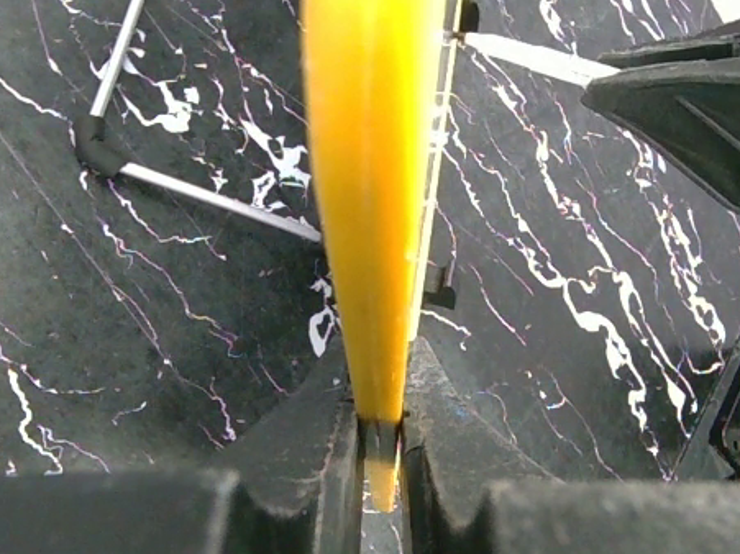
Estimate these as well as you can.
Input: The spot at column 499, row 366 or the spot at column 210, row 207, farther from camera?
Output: It's the spot at column 499, row 366.
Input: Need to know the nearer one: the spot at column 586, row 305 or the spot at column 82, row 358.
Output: The spot at column 82, row 358, I think.
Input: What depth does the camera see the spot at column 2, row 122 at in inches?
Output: The depth is 9.7 inches.
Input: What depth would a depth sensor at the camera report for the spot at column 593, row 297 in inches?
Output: Estimated at 16.3 inches.
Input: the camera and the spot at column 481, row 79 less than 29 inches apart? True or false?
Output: True
